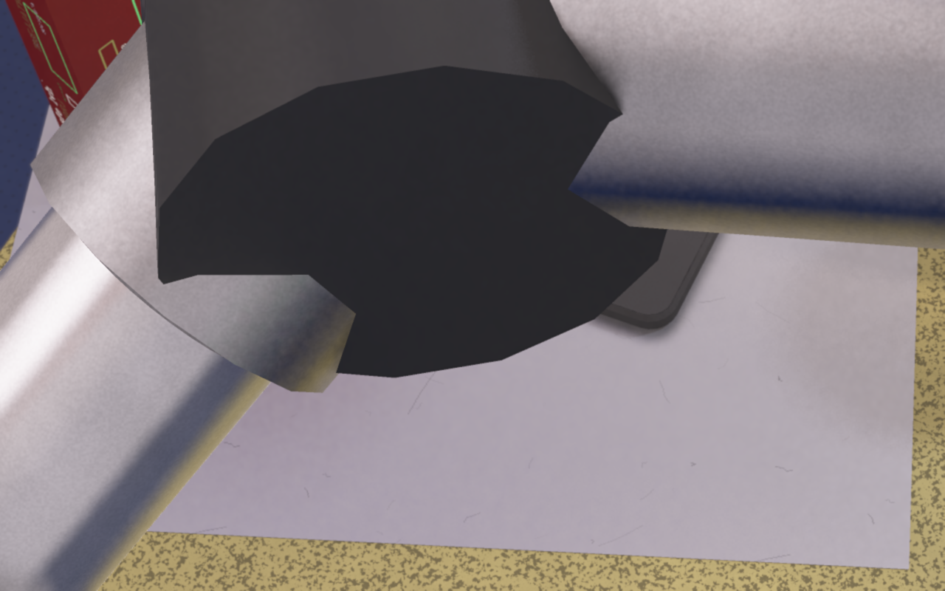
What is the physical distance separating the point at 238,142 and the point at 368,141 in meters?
0.024

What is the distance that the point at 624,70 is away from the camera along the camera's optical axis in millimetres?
470

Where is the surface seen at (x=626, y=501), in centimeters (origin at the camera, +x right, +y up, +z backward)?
(5.4, -7.2, -87.6)

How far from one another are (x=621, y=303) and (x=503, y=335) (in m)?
0.384

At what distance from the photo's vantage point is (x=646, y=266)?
1.691 feet

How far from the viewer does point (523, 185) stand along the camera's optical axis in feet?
1.598

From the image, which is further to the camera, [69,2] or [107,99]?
[69,2]

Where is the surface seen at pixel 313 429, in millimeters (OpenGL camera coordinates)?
(-57, -48, -908)

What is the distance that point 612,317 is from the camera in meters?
0.916

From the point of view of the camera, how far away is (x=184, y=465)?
1.750 ft

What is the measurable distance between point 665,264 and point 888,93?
46.7cm

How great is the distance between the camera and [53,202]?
1.671 feet

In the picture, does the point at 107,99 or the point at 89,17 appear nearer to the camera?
the point at 107,99

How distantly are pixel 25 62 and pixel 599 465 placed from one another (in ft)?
4.610

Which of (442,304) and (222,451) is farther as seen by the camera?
(222,451)

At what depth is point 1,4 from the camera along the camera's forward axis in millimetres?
2236

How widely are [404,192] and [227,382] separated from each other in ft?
0.216

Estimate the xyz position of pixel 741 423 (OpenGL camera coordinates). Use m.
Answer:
(0.095, -0.045, -0.888)

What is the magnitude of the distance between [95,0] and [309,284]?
41.9 centimetres

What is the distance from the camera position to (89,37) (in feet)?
2.979

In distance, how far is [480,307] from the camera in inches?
20.50
